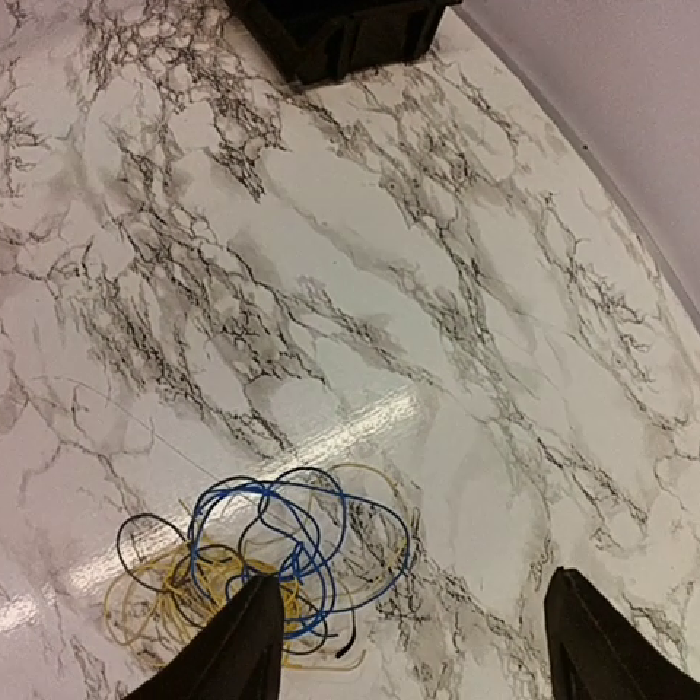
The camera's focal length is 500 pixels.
Query: How far is the black divided tray @ column 318, row 40 from my fingertips? In millimeters, please. Leave out the unit.
Result: 406
